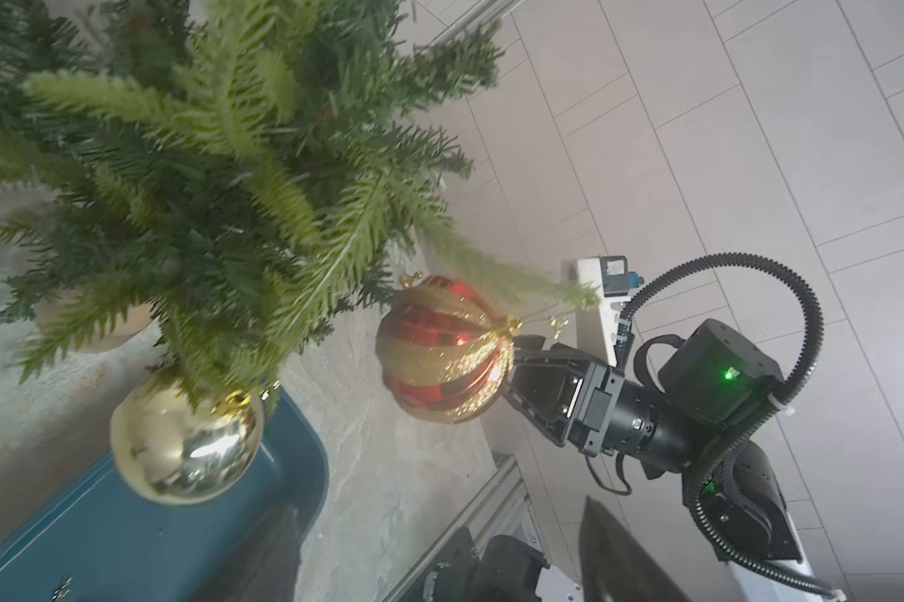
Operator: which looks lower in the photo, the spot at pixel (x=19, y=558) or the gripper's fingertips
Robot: The spot at pixel (x=19, y=558)
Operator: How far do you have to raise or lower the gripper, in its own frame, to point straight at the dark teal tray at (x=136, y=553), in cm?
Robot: Down by 25.2 centimeters
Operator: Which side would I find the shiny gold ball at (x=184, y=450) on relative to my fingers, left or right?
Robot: Left
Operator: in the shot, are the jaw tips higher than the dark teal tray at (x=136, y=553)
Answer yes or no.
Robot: Yes
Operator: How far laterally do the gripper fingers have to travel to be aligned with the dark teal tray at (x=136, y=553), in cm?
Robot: Left by 24.0 centimeters
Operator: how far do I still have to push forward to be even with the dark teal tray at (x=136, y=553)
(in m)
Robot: 0.147 meters
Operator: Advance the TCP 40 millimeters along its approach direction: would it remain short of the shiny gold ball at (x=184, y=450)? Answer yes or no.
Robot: Yes
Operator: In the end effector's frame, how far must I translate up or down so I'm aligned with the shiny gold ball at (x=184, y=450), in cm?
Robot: Down by 4.9 centimeters
